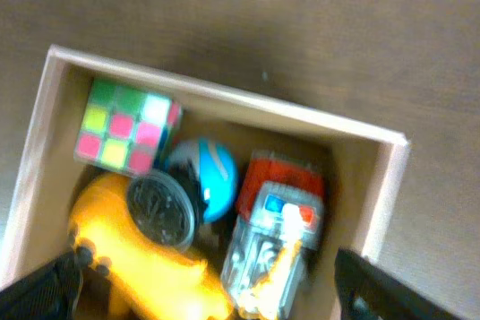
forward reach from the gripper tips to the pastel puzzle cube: 5 inches
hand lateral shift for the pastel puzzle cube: Left by 2 inches
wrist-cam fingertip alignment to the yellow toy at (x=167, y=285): Left by 1 inch, down by 3 inches
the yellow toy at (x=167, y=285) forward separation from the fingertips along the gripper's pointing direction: 3 inches
